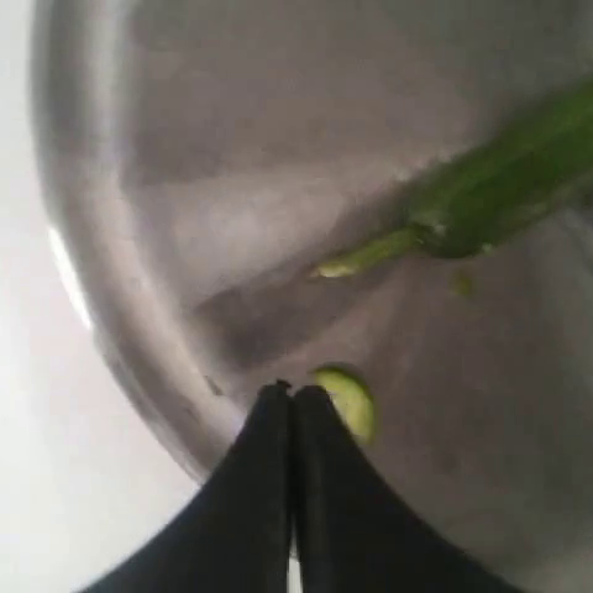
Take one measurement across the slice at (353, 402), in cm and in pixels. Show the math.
Physical size ≈ 2.3 cm
Opposite edges: (330, 368), (374, 433)
Size in pixels = √((374 - 330)² + (433 - 368)²) = 78 px
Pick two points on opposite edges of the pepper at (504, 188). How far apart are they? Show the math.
Physical size ≈ 2.8 cm
Opposite edges: (477, 147), (528, 226)
Size in pixels = √((528 - 477)² + (226 - 147)²) = 94 px
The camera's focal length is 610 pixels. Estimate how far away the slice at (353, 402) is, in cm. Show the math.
Distance from the camera = focal length · physical size / size in pixels = 610 · 2.3 / 78 = 18.0 cm
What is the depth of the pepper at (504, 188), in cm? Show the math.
Distance from the camera = focal length · physical size / size in pixels = 610 · 2.8 / 94 = 18.2 cm
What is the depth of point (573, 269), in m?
0.190
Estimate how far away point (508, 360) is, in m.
0.185
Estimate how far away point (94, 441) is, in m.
0.166
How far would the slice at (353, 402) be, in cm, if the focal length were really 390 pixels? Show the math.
Distance from the camera = focal length · physical size / size in pixels = 390 · 2.3 / 78 = 11.5 cm
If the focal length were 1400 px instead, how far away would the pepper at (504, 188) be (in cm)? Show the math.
Distance from the camera = focal length · physical size / size in pixels = 1400 · 2.8 / 94 = 41.7 cm
